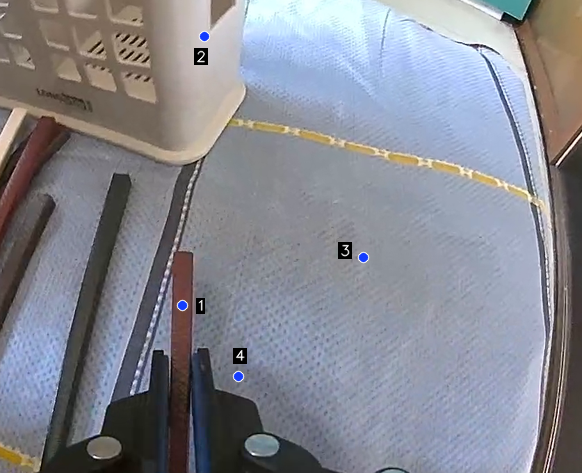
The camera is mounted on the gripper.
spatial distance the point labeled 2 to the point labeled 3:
9.9 centimetres.
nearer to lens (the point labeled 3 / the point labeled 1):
The point labeled 1.
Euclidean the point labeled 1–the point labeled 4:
3.0 centimetres.
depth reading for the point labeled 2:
13.3 centimetres.
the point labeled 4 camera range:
13.6 centimetres.
